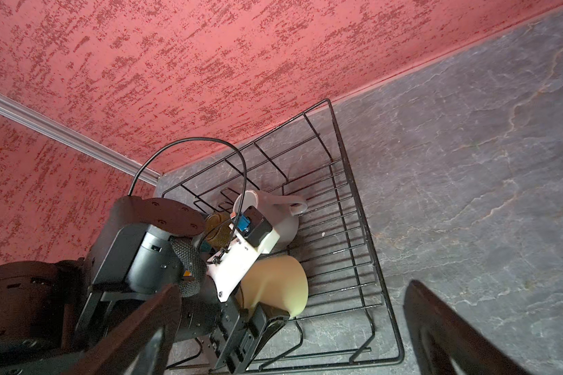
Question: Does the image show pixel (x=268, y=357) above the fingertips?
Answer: no

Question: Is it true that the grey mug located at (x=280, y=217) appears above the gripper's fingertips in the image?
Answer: yes

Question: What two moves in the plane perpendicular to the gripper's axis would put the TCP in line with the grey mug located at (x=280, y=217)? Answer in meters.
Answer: left by 0.016, then down by 0.153

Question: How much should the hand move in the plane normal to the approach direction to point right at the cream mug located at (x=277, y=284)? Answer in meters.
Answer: left by 0.016, then down by 0.164

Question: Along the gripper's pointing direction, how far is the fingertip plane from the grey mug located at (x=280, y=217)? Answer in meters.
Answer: 0.242

